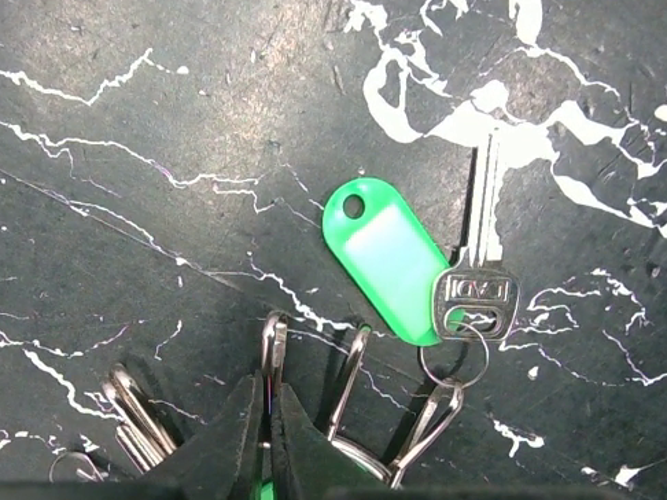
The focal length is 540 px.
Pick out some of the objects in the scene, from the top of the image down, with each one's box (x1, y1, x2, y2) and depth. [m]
- silver key: [432, 132, 520, 341], 0.141 m
- green key tag: [323, 179, 449, 346], 0.136 m
- metal hook: [261, 310, 288, 413], 0.146 m
- metal hook: [327, 324, 372, 441], 0.148 m
- metal hook: [102, 364, 177, 473], 0.154 m
- metal hook: [388, 379, 465, 489], 0.151 m

